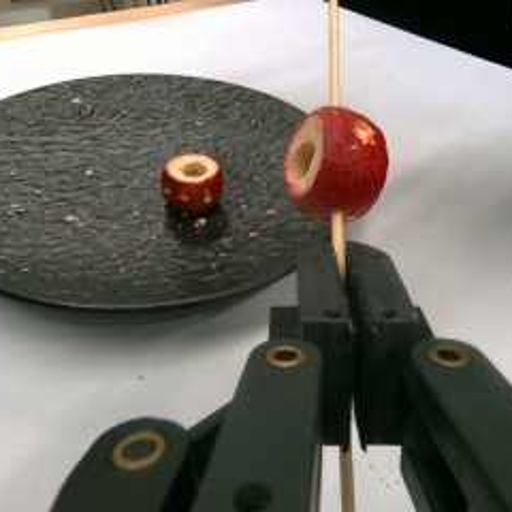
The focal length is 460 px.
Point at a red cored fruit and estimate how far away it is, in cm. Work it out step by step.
Pixel: (338, 158)
Opposite edges: (312, 213), (360, 116)
Size in the image = √((360 − 312)² + (213 − 116)²) = 108 px
Physical size ≈ 2.4 cm
Depth = focal length × physical size / size in the image = 460 × 2.4 / 108 = 10.2 cm
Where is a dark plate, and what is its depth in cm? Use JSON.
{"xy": [39, 216], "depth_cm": 21.1}
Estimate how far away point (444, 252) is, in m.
0.246
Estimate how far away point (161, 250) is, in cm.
20.6
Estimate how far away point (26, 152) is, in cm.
24.3
